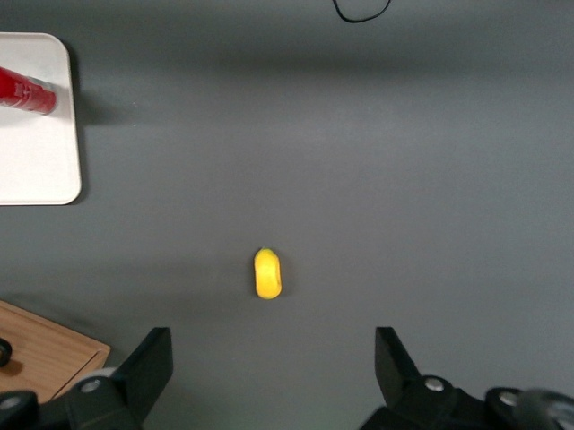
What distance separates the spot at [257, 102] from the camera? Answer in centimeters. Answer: Seen from the camera, the spot at [257, 102] lies at a depth of 56.9 cm.
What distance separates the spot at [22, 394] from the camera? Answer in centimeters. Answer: The z-distance from the camera to the spot at [22, 394] is 9.4 cm.
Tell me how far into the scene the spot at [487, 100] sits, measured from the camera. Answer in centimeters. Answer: Measured from the camera, the spot at [487, 100] is 58.8 cm away.
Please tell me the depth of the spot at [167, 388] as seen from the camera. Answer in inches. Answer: Measured from the camera, the spot at [167, 388] is 25.0 in away.
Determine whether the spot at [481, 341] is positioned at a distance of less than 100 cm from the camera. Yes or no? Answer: yes
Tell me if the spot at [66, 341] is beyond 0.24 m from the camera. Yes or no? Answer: yes
